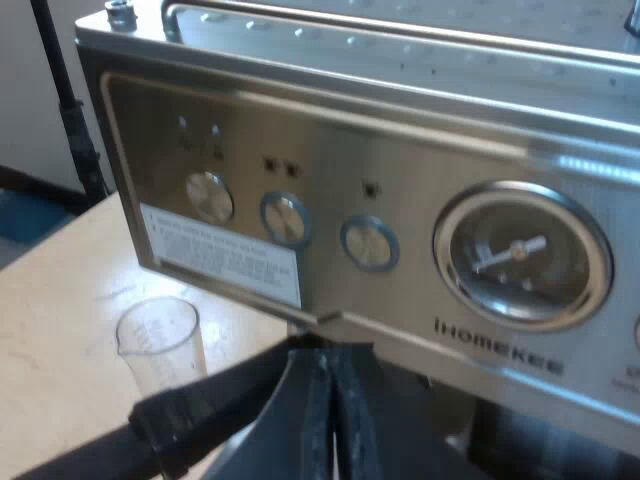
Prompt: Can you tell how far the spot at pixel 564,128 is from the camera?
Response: About 0.14 metres.

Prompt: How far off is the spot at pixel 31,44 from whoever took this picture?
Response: About 1.67 metres.

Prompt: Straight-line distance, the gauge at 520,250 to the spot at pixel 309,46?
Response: About 0.08 metres.

